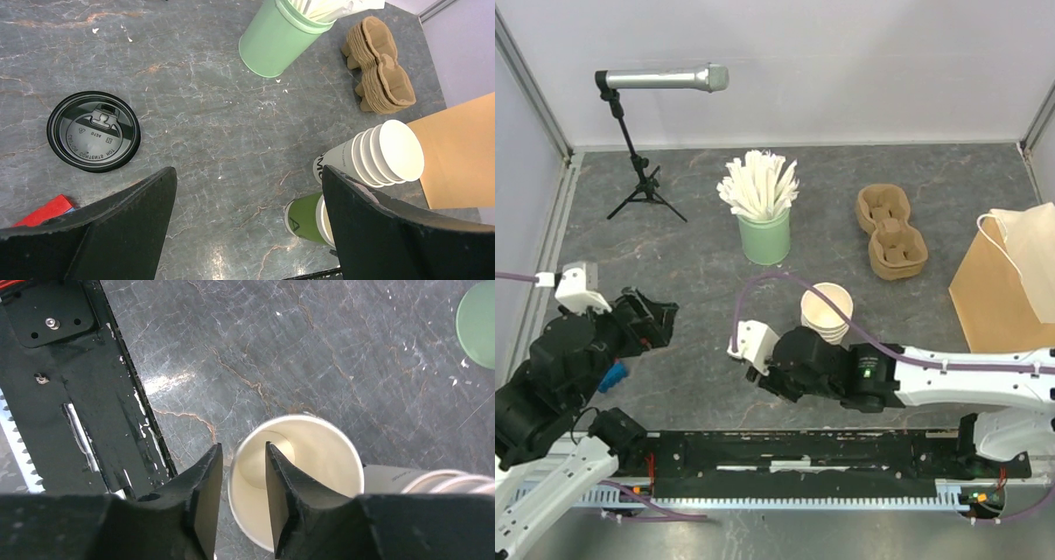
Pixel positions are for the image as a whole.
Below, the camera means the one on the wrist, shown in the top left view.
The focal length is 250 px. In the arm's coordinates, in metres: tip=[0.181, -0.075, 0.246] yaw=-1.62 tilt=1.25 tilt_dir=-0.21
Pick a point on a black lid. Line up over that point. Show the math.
Black lid: at (93, 139)
Where the gripper would land: (178, 204)
Gap right in the image ~ -0.113 m
Gap up in the image ~ 0.071 m
Image right, in the arm's axes = (cos(yaw), sin(yaw)) = (cos(-1.62), sin(-1.62)) = (-0.049, -0.999)
Image up, in the arm's axes = (-sin(yaw), cos(yaw)) = (0.999, -0.049)
Move = gap right * image right + gap up * image up = -0.113 * (-0.049, -0.999) + 0.071 * (0.999, -0.049) = (0.076, 0.109) m
New position = tip + move = (0.181, -0.075) + (0.076, 0.109) = (0.257, 0.034) m
Length of the move = sqrt(0.076**2 + 0.109**2) = 0.133 m
Lined up before moving (within 0.02 m)? 0.133 >= 0.02, so no
